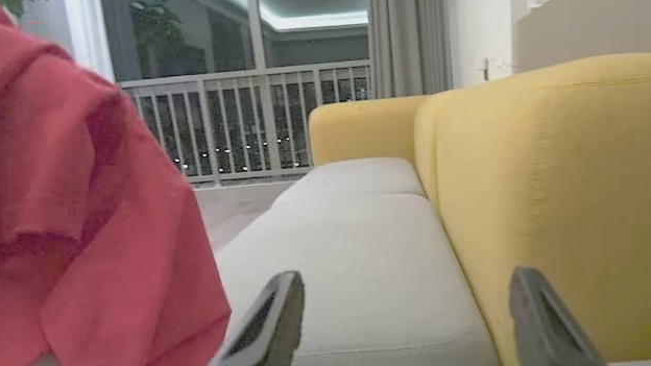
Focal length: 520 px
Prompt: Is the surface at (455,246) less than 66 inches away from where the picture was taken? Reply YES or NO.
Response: YES

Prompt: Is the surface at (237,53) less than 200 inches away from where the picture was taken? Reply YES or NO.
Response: YES

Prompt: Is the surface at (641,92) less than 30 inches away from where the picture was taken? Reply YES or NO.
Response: YES

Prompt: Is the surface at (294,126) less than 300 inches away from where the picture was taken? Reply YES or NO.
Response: YES

